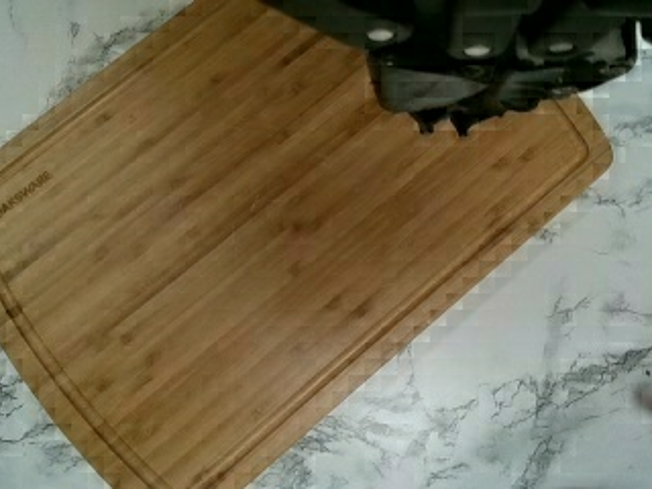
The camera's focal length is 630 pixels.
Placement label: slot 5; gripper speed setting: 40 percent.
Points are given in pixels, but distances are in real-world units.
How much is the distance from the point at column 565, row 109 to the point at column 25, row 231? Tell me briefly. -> It's about 38.9 cm.
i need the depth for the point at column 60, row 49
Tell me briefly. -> Somewhere near 48.5 cm.
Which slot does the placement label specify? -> The placement label specifies slot 5.
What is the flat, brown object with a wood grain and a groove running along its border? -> A cutting board
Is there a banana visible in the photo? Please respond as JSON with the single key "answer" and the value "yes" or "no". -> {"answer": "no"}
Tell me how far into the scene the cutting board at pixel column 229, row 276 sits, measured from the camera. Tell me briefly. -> Looks like 43.1 cm.
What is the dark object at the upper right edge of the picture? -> A robot gripper
